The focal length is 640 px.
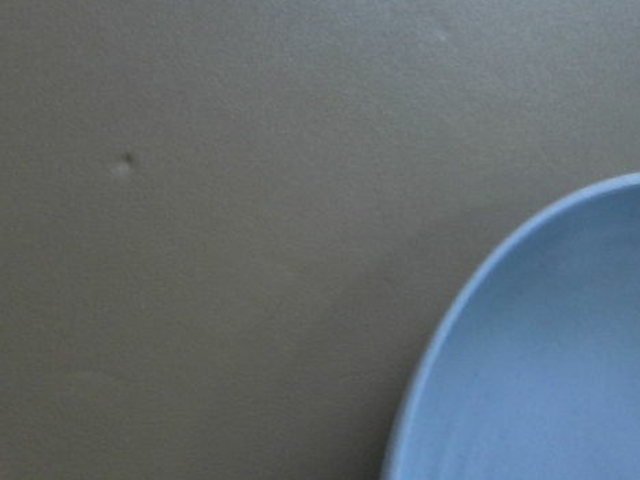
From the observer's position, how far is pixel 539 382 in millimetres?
184

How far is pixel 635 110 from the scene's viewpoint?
0.211m

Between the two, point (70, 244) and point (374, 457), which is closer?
point (70, 244)

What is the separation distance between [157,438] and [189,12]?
10.2 centimetres

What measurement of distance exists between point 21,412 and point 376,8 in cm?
13.6

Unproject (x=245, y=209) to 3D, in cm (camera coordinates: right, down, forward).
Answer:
(-1.9, -0.8, 15.9)

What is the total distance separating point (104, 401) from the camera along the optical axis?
143 millimetres

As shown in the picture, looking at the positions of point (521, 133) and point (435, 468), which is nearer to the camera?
point (435, 468)

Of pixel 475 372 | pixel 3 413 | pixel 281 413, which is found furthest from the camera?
pixel 475 372

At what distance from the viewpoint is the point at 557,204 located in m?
0.189

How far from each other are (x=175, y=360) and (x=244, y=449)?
27 millimetres

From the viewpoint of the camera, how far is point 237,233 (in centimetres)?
15.7

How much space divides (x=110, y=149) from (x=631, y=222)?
0.503 ft

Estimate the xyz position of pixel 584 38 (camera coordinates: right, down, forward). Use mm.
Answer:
(87, -66, 206)

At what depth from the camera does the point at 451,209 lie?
18.1cm

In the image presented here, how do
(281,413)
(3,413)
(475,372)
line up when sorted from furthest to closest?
(475,372)
(281,413)
(3,413)

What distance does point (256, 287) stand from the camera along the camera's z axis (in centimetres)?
15.8

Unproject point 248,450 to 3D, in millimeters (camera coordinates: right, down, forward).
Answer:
(-17, 51, 154)

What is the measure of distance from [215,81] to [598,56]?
129 millimetres

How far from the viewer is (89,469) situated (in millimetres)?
140

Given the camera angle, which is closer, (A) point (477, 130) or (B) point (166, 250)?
(B) point (166, 250)

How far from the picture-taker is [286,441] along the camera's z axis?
0.516 ft

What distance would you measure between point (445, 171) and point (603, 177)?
59 millimetres
